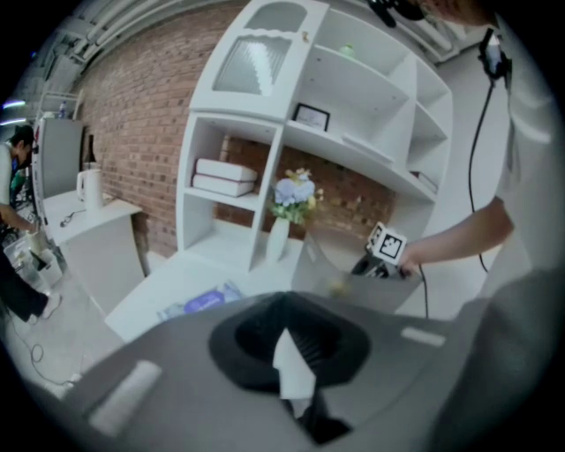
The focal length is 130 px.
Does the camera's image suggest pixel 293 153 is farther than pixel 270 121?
Yes

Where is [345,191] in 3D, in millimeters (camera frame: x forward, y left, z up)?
(671, -335, 192)

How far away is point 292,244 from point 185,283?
0.504 meters

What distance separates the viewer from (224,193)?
1.357ft

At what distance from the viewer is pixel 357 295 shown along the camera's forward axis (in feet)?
0.812

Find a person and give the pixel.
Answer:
(6, 181)

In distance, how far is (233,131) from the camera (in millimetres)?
425

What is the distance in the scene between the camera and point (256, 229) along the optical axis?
41.7 centimetres

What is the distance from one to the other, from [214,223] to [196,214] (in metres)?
0.169

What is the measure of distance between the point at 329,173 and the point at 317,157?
0.103 meters

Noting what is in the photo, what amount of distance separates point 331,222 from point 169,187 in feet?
3.321

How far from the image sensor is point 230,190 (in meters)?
0.410

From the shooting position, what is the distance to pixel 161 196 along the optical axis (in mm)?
677

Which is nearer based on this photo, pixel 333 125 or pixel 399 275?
pixel 399 275

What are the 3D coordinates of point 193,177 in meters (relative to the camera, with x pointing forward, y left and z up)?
(0.397, 0.313, 0.170)

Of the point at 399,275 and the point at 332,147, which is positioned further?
the point at 332,147

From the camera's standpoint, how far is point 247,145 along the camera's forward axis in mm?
590

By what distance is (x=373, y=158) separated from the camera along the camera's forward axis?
0.340 m
